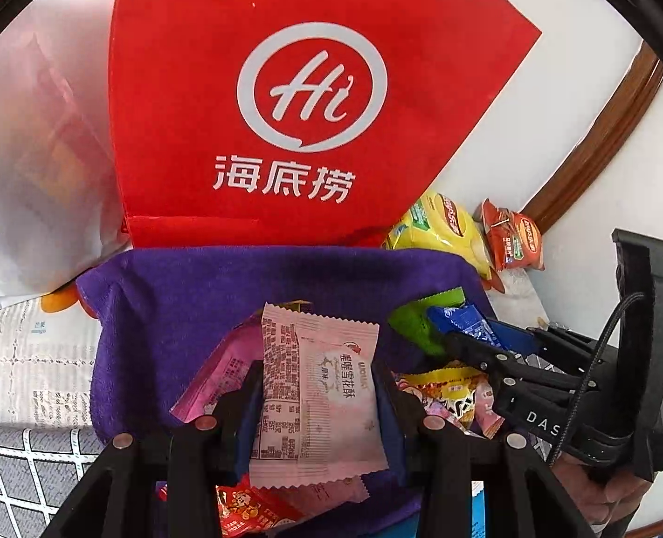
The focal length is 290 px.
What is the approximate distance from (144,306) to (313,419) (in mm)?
146

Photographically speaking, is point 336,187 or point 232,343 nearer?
point 232,343

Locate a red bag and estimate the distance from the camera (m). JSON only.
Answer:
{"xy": [305, 112], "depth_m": 0.146}

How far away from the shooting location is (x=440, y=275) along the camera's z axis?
291mm

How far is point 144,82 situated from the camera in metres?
0.098

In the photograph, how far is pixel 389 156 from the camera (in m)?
0.185

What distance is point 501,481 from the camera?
0.048m

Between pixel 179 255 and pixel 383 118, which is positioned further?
pixel 179 255

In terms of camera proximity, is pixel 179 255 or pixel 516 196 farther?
pixel 516 196

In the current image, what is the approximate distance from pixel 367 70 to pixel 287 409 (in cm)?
16.7

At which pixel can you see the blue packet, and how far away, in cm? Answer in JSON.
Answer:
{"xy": [468, 326], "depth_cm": 17.6}

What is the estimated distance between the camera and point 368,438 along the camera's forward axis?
0.275ft

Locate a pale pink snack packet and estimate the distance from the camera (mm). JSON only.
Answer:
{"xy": [319, 391], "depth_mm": 93}

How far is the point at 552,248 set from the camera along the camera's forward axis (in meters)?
0.506

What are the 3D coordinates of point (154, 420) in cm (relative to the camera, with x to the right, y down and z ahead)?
(-10.7, 8.9, 13.0)

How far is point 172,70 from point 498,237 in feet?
1.559

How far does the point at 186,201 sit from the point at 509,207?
0.578 metres

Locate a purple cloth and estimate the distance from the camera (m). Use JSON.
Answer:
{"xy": [175, 298], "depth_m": 0.182}

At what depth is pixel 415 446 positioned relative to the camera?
0.210 feet

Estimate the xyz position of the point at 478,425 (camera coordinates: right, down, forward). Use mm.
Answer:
(128, 130, 195)

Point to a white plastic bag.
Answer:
(30,168)

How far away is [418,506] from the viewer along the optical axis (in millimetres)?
130
